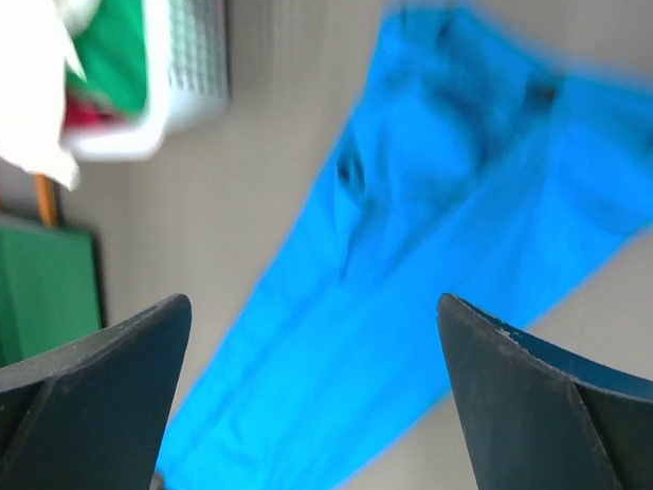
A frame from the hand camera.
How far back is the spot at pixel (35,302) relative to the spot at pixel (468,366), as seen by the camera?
About 448 mm further away.
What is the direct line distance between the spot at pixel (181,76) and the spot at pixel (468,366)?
About 280 mm.
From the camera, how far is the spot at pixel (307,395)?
Roughly 381 mm from the viewpoint.
